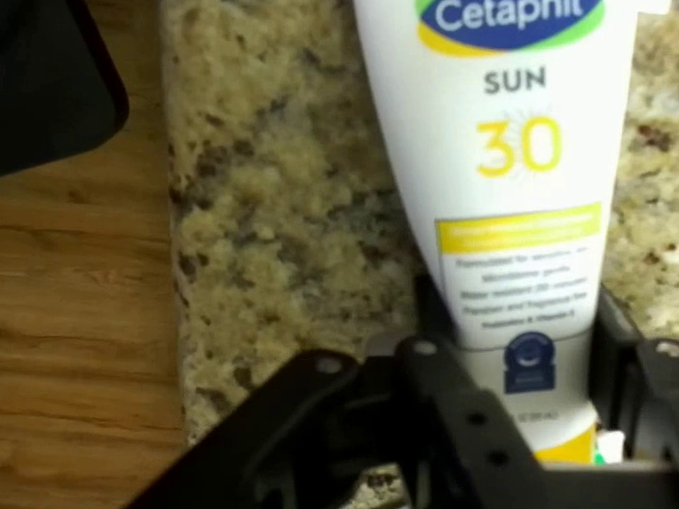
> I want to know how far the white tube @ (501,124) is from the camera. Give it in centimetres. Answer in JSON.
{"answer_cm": 13.0}
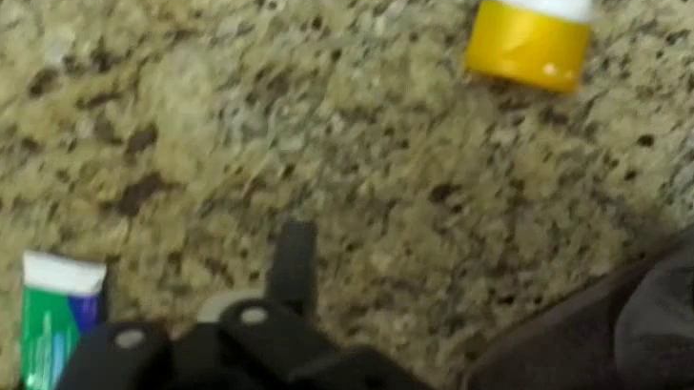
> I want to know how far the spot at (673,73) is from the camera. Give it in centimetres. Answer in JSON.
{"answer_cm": 28.9}
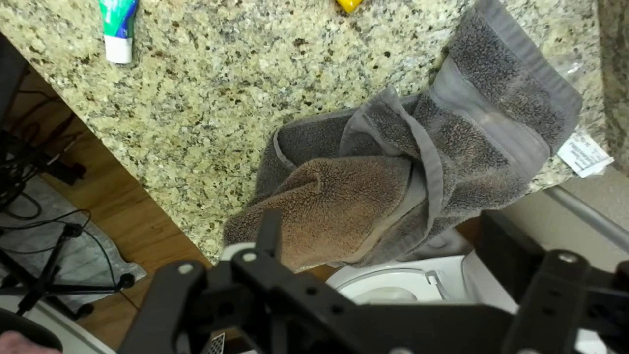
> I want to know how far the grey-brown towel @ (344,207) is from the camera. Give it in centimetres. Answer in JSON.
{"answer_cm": 35.1}
